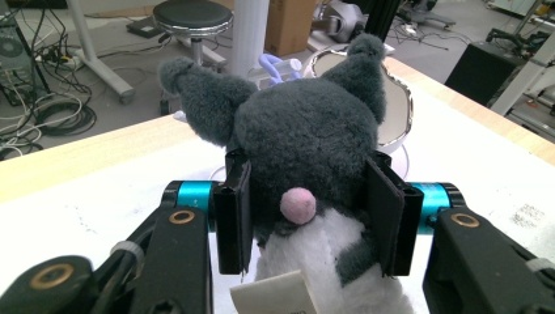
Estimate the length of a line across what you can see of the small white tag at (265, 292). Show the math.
True span ≈ 1.8 cm
Opposite edges: (231, 292), (309, 292)
Span in the image = 309 − 231 = 78 px
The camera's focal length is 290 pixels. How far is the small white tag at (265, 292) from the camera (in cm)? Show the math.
Depth = focal length × true span ÷ span in the image = 290 × 1.8 ÷ 78 = 6.7 cm
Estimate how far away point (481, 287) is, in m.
0.050
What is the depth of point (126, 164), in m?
0.290
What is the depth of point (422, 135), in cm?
40.6
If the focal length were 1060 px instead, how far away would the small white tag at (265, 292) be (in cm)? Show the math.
Depth = focal length × true span ÷ span in the image = 1060 × 1.8 ÷ 78 = 24.5 cm
